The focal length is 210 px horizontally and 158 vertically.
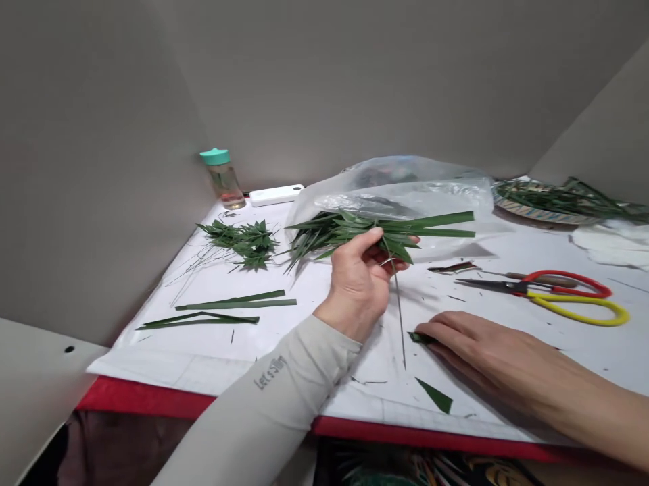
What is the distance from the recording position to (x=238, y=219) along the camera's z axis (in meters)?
0.49

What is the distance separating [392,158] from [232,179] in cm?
36.2

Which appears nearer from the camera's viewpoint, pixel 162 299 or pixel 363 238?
pixel 363 238

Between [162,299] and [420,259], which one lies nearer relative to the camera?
[162,299]

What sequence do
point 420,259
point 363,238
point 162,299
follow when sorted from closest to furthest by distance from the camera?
point 363,238, point 162,299, point 420,259

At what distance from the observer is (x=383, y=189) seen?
38.6cm

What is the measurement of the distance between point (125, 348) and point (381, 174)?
1.723ft

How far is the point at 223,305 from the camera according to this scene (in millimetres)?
287

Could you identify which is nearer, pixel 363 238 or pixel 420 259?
pixel 363 238

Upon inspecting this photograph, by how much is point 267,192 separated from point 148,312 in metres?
0.43

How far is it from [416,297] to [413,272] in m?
0.05

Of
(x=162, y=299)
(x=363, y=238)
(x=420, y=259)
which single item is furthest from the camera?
(x=420, y=259)

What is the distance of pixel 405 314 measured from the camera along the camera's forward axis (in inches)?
11.65

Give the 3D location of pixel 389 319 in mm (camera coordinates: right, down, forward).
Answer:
(78, 128, 288)

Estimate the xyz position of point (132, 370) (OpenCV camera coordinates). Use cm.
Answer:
(-20.8, 18.6, 19.9)

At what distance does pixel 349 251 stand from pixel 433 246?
0.20 metres

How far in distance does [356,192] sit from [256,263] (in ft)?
0.74

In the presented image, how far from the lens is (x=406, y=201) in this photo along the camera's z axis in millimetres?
346

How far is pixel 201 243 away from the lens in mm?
388

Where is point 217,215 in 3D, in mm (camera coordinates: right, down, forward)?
(-272, -91, 497)

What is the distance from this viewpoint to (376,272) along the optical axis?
10.06 inches

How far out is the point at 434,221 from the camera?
0.23 meters

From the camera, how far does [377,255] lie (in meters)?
0.27
